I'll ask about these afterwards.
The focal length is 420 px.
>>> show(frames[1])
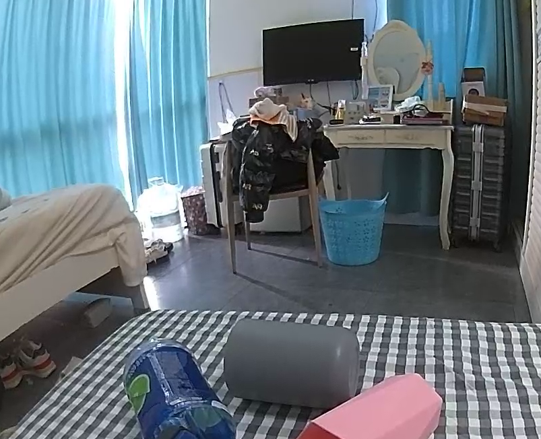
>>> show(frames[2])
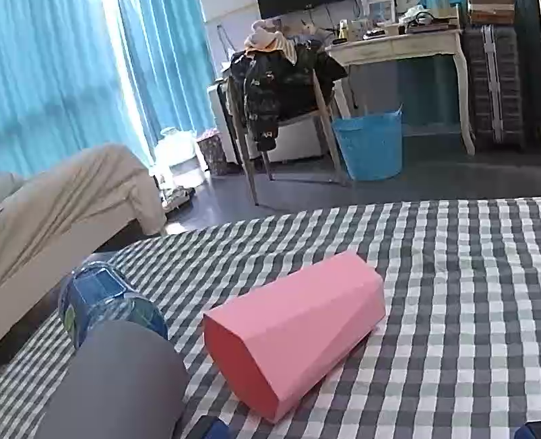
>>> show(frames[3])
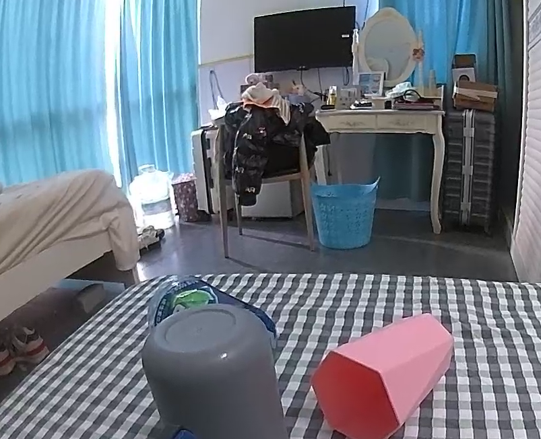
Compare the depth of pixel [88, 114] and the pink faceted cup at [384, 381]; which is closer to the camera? pink faceted cup at [384, 381]
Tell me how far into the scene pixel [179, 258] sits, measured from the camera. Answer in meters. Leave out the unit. 2.25
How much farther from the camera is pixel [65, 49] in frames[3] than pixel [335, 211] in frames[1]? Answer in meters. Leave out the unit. 0.99
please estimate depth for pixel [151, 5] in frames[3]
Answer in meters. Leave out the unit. 3.31
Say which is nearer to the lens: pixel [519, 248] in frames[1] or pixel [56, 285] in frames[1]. pixel [56, 285] in frames[1]
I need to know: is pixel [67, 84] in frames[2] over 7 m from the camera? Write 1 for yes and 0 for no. 0
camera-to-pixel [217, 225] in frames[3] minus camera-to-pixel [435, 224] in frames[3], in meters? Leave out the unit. 0.59
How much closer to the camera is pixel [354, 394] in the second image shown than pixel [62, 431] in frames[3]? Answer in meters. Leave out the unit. 0.07
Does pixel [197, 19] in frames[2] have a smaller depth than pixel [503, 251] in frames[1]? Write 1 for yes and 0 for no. 0
